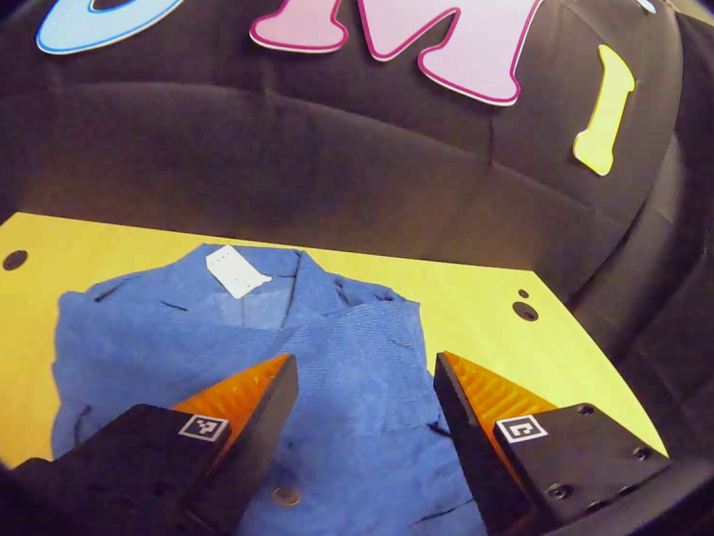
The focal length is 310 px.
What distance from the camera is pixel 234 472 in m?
0.064

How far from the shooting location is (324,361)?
30.3 centimetres

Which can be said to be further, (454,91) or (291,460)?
(454,91)

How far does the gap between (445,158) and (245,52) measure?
0.330m

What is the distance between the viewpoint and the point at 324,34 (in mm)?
262

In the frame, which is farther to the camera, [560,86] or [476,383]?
[560,86]

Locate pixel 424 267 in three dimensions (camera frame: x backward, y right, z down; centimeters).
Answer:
(-57.5, 12.8, -0.2)

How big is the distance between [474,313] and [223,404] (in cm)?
47.0

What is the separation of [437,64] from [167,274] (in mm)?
487

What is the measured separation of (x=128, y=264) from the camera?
15.20 inches

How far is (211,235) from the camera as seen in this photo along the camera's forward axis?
480 millimetres

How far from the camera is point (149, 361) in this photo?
0.835ft

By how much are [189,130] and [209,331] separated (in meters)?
0.298

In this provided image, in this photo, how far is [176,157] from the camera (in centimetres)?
35.8

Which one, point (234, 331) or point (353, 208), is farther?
point (353, 208)

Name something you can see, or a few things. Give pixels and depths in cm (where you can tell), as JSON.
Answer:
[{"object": "yellow bench", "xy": [576, 353]}, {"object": "button", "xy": [287, 497]}, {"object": "blue garment", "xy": [346, 362], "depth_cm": 30.6}, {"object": "white tag", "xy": [236, 269], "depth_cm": 42.0}]

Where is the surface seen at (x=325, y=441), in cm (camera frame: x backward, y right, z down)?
(-23.5, -2.9, 17.8)

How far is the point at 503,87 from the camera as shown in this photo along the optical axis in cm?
32.7
